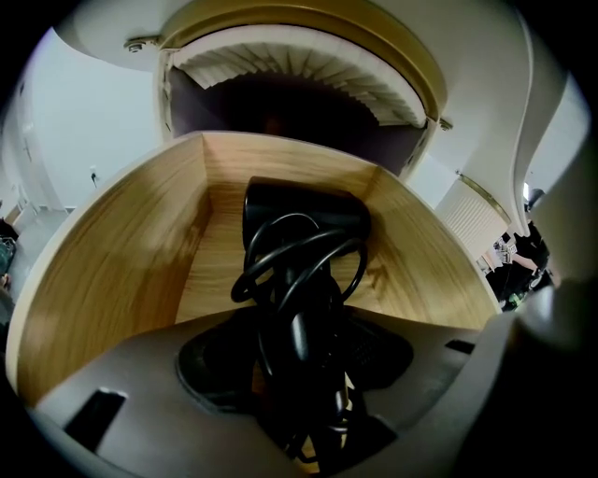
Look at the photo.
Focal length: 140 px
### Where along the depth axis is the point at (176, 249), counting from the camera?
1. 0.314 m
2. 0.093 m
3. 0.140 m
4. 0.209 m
2

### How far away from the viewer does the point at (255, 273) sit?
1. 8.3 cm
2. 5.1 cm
1

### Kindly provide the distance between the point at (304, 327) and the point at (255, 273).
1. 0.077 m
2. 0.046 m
2

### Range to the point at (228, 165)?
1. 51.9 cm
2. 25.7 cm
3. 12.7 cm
3

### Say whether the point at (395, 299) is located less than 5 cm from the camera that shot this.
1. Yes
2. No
2

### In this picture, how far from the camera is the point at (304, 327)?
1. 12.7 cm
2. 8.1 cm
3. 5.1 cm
2

